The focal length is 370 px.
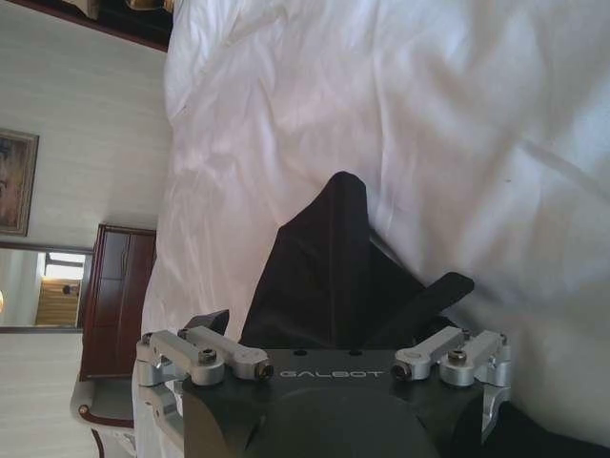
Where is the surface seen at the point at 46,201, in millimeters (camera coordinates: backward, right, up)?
(-2903, -1996, 236)

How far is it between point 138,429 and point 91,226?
2362 millimetres

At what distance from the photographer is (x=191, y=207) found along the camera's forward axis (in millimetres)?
840

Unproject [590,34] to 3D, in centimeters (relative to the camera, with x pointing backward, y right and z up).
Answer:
(-15.8, 12.3, 8.4)

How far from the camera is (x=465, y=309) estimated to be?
20.7 centimetres

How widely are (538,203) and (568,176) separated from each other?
0.056 ft

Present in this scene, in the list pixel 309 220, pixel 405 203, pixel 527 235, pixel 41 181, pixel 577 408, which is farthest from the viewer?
pixel 41 181

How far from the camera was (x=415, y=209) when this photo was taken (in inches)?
9.58

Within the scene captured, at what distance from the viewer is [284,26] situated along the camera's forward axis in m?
0.441

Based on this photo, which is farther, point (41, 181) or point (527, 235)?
point (41, 181)

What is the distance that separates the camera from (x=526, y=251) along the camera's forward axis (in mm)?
177

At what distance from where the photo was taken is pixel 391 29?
25.7 centimetres

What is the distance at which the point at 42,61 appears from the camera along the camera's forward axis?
2.837m

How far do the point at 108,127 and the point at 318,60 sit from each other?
323.7 cm

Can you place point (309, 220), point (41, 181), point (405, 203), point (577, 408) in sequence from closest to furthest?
1. point (577, 408)
2. point (405, 203)
3. point (309, 220)
4. point (41, 181)

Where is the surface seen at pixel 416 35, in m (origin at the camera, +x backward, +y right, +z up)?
(-0.239, 0.074, 0.126)

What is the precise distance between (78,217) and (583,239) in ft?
11.281

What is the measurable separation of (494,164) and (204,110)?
0.720m

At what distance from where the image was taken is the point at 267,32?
50.3 centimetres

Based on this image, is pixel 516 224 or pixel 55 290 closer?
pixel 516 224

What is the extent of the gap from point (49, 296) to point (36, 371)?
60.7cm

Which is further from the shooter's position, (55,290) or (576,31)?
(55,290)

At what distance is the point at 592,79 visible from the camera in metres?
0.156
